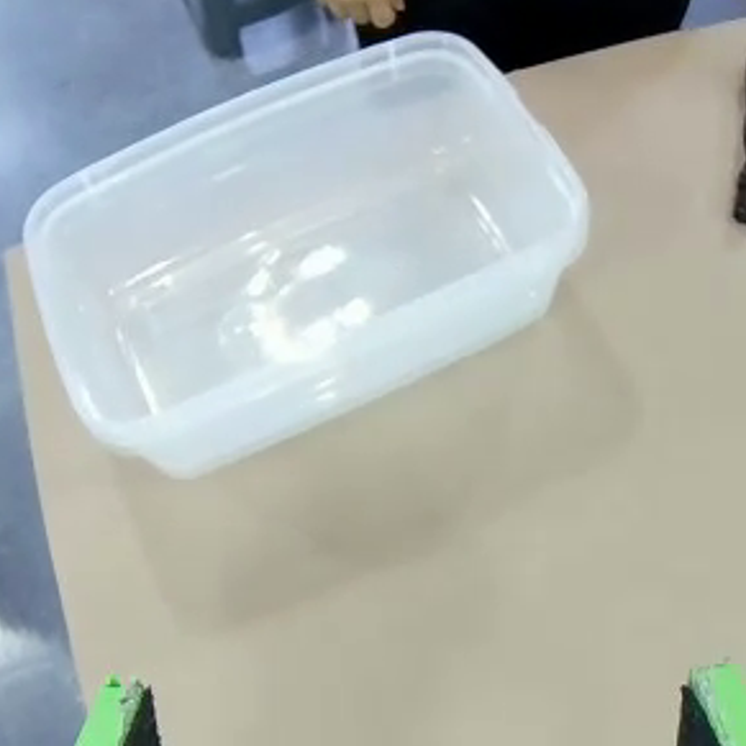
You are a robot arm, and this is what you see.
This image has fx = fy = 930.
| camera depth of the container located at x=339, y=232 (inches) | 26.4 |
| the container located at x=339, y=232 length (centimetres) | 33.3 |
